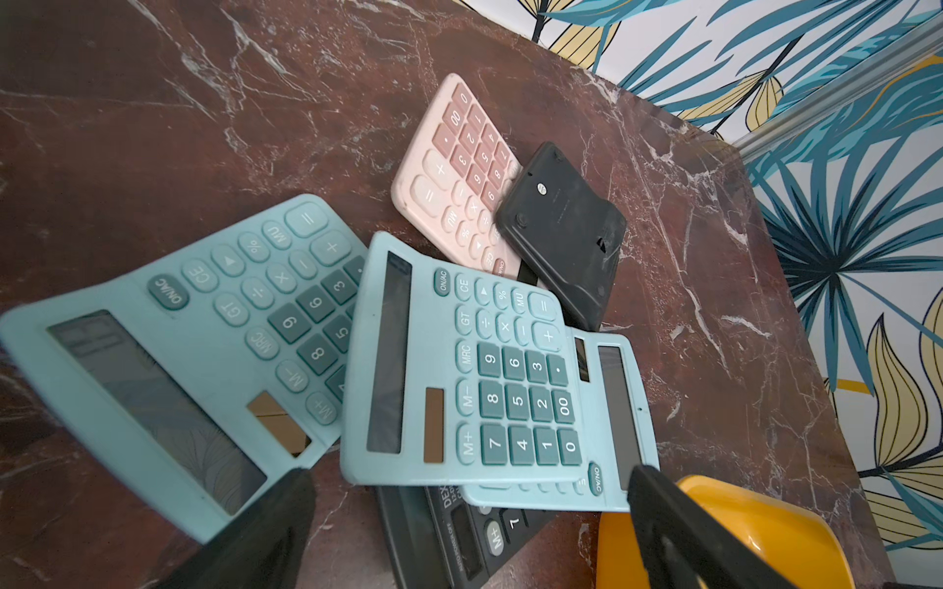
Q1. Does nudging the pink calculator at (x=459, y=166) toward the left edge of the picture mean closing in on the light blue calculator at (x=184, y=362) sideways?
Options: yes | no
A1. yes

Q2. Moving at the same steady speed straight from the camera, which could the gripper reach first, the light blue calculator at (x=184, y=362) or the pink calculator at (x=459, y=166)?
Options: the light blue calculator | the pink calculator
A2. the light blue calculator

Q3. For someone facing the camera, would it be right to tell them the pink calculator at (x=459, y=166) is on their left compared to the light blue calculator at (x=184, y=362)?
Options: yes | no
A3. yes

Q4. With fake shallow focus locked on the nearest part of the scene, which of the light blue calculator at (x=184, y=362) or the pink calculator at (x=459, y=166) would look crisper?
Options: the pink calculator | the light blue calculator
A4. the light blue calculator

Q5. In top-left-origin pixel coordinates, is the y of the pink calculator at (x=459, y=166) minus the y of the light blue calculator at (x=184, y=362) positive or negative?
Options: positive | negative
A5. negative

